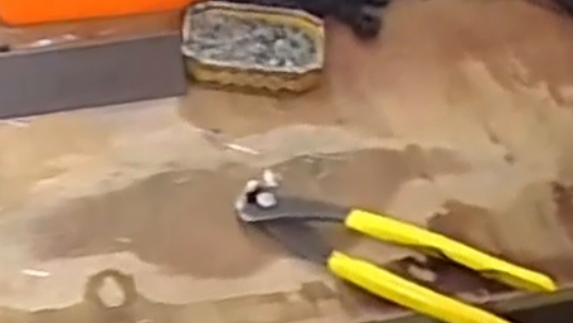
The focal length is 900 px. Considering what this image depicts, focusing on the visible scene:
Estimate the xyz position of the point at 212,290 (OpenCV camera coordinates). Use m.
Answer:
(-0.039, 0.067, 0.471)

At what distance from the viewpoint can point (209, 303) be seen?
0.467 meters

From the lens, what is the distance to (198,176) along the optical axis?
1.695ft

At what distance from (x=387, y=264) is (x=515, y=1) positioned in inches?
9.78

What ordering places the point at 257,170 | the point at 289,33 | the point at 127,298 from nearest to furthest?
the point at 127,298 < the point at 257,170 < the point at 289,33

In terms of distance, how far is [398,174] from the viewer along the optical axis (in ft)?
1.760

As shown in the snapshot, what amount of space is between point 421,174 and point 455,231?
4.8cm

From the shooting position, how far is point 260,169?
1.714ft

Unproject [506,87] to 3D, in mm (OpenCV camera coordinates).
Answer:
(137, -46, 579)

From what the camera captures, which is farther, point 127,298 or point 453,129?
point 453,129

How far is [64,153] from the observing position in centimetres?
51.1

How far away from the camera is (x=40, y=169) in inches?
19.74

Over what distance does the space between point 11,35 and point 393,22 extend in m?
0.253

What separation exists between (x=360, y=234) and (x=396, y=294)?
44mm

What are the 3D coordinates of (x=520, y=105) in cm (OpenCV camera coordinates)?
(14.4, -3.5, 57.2)

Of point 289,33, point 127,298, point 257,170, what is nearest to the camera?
point 127,298

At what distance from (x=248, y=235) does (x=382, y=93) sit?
0.448 ft

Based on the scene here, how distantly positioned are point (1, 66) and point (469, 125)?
288mm

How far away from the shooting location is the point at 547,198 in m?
0.530

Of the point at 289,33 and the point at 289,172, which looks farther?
the point at 289,33

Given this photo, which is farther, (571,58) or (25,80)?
(571,58)

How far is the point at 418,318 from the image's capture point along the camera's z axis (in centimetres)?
46.9

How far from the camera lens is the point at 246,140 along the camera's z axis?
53.3 cm
